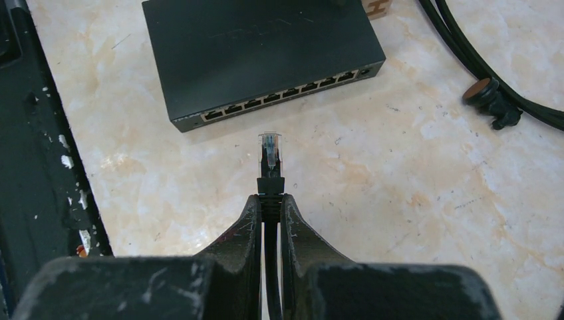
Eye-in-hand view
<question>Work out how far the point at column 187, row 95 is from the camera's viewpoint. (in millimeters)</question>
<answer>197 millimeters</answer>
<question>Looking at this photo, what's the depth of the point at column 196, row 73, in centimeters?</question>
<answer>20.1 centimeters</answer>
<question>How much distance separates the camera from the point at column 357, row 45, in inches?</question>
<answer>8.2 inches</answer>
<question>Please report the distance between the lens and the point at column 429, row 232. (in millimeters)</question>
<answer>202 millimeters</answer>
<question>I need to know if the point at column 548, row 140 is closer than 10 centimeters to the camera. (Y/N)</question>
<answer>N</answer>
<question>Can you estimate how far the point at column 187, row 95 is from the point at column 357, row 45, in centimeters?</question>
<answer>12.6 centimeters</answer>
